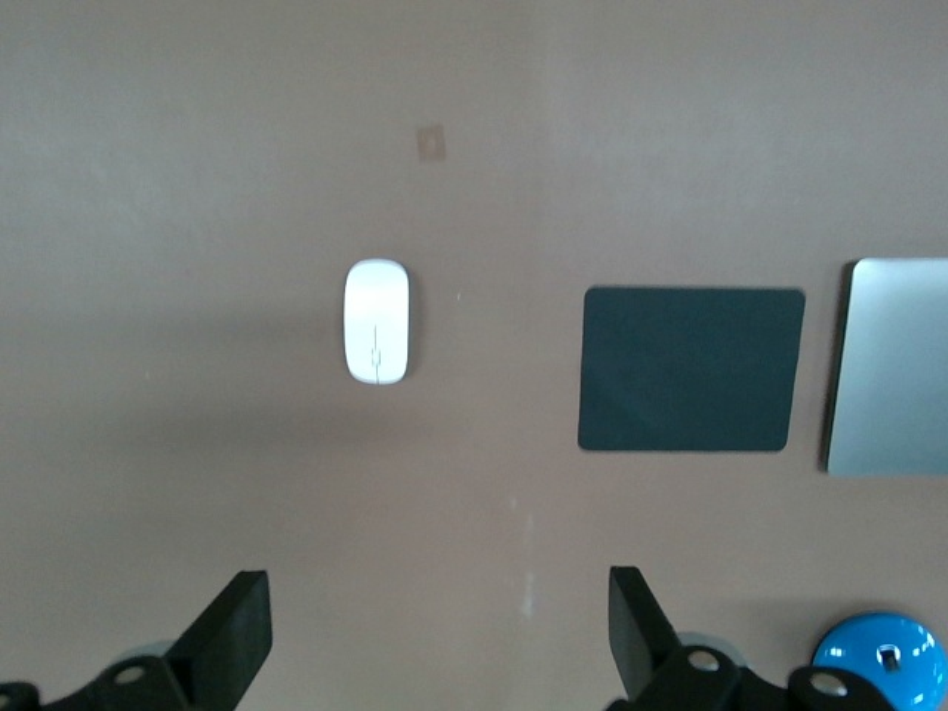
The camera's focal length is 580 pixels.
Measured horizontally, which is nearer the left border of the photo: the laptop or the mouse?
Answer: the mouse
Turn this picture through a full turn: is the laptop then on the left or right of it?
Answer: right
